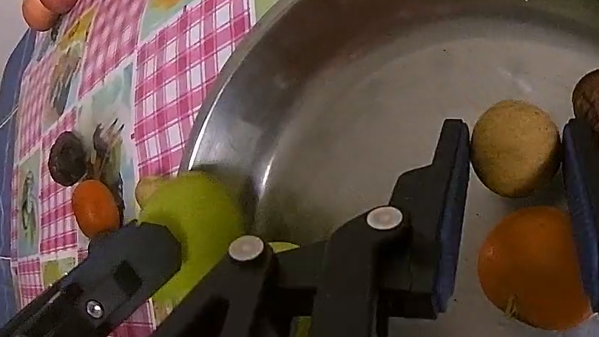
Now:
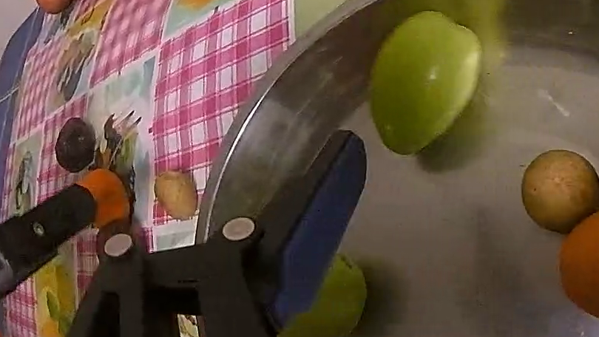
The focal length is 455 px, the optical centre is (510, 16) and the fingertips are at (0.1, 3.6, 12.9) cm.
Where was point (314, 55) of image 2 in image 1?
[270, 43]
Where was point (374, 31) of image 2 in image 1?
[327, 13]
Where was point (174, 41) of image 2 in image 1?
[149, 44]
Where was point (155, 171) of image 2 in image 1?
[139, 177]
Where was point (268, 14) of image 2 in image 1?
[231, 7]
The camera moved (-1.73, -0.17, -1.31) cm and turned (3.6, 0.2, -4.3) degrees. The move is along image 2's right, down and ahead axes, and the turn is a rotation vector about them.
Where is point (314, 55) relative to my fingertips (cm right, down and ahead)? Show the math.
Match in image 1: (270, 43)
Lens distortion: too large to triangulate
Estimated depth ≈ 17.3 cm
Right of the camera ≈ -8.0 cm
Down from the camera ≈ 1.6 cm
Offset = (right, down, depth) - fingertips = (-8.0, 1.6, 17.3) - (0.1, 3.6, 12.9) = (-8.1, -2.0, 4.4) cm
Between the fingers? no
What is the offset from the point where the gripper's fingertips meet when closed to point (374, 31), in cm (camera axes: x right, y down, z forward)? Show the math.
Match in image 1: (327, 13)
Lens distortion: too large to triangulate
Estimated depth ≈ 17.7 cm
Right of the camera ≈ -5.5 cm
Down from the camera ≈ 0.6 cm
Offset = (right, down, depth) - fingertips = (-5.5, 0.6, 17.7) - (0.1, 3.6, 12.9) = (-5.6, -3.0, 4.8) cm
Between the fingers? no
